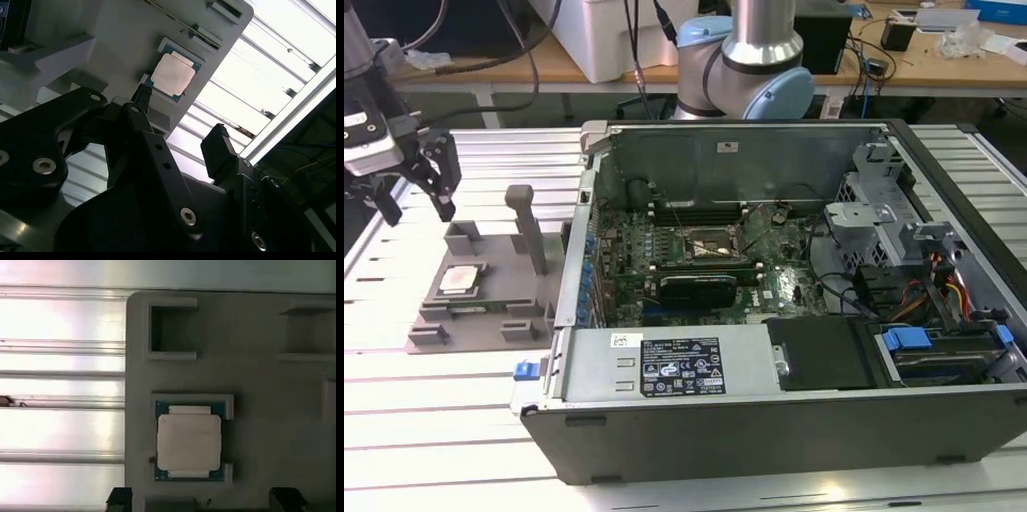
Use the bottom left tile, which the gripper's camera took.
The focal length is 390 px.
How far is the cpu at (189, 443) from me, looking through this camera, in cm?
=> I'd say 26.5 cm.
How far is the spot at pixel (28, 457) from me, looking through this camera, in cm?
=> I'd say 28.8 cm.
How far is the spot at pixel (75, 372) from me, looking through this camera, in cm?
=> I'd say 28.1 cm.
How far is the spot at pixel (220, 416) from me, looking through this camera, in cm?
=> I'd say 26.7 cm.
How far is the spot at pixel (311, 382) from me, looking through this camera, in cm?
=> I'd say 27.6 cm.
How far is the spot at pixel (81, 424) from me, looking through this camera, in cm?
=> I'd say 28.4 cm.
